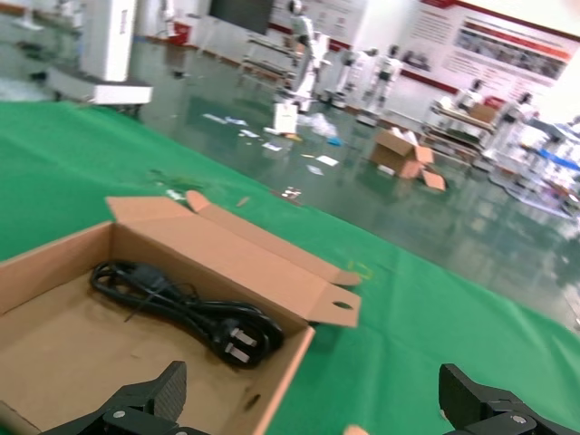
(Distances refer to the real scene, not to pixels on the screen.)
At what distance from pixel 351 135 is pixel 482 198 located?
1937 mm

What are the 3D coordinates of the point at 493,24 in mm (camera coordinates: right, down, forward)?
(2832, -2743, 4932)

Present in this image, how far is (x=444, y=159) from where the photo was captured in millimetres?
5486

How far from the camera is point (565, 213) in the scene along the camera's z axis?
4.88 meters

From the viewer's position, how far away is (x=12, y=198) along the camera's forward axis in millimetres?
440

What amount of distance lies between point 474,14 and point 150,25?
15.614 ft

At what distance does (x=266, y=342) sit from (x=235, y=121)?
392.0cm

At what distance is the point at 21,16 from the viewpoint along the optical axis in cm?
460.7

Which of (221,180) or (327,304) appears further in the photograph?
(221,180)

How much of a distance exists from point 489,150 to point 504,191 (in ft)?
2.25

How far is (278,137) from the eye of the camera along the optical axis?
401.0 cm

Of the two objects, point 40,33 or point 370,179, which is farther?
point 40,33

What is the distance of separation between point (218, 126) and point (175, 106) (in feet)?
1.85

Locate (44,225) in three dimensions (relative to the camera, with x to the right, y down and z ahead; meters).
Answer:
(-0.294, 0.006, 0.418)

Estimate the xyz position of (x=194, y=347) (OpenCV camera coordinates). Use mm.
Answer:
(-92, 121, 335)

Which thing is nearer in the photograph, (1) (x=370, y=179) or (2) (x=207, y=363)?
(2) (x=207, y=363)

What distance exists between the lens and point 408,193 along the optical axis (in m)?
3.77

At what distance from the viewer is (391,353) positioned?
418mm

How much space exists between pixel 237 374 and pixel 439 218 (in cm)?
349.3

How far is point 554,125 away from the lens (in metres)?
4.73

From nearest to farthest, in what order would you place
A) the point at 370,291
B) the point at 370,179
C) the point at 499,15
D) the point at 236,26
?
1. the point at 370,291
2. the point at 370,179
3. the point at 499,15
4. the point at 236,26

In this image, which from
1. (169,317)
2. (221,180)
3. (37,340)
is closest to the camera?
(37,340)

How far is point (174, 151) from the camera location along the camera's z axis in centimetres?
73.8
